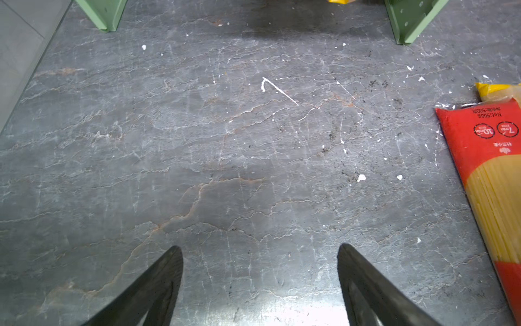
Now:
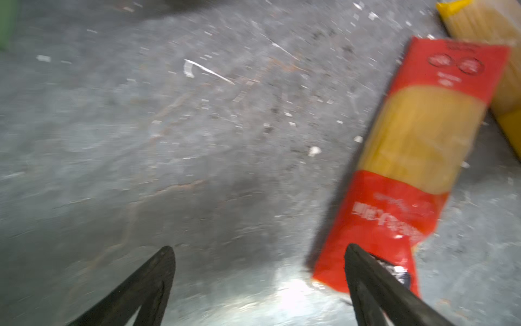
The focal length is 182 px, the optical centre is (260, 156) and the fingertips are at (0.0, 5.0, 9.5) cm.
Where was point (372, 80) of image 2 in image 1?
[415, 131]
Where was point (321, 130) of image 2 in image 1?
[368, 161]
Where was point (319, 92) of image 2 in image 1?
[370, 130]
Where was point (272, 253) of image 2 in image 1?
[315, 257]
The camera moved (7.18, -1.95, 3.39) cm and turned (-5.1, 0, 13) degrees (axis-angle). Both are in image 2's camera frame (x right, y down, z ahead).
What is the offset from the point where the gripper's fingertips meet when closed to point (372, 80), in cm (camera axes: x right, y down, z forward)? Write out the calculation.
Same point in image 1: (415, 131)
Lens distortion: small
Corrected for the turn = (415, 131) rotated by (5.1, 0, -13) degrees = (407, 79)
Shift in x = 407 - 372 = 35 px
Pixels from centre = 407 - 260 = 147 px
Depth = (focal length * move right - pixels from centre * move ahead) / shift = (182 * 7.18 - 147 * 3.39) / 35 = (1306.76 - 498.33) / 35 = 808.43 / 35 = 23.1 cm
Right of the camera ~ 14.2 cm
Down from the camera ~ -8.9 cm
Offset = (right, down, depth) - fingertips = (14.2, -8.9, 23.1) - (0.0, 5.0, 9.5) = (14.2, -13.9, 13.6) cm
Between the fingers? no
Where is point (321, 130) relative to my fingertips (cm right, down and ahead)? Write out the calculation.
Same point in image 1: (368, 161)
Lens distortion: small
Corrected for the turn = (368, 161) rotated by (5.1, 0, -13) degrees = (365, 120)
Shift in x = 365 - 321 = 44 px
Pixels from centre = 365 - 260 = 105 px
Depth = (focal length * move right - pixels from centre * move ahead) / shift = (182 * 7.18 - 105 * 3.39) / 44 = (1306.76 - 355.95) / 44 = 950.81 / 44 = 21.6 cm
Right of the camera ~ 7.3 cm
Down from the camera ~ -2.9 cm
Offset = (right, down, depth) - fingertips = (7.3, -2.9, 21.6) - (0.0, 5.0, 9.5) = (7.3, -7.9, 12.1) cm
Between the fingers? no
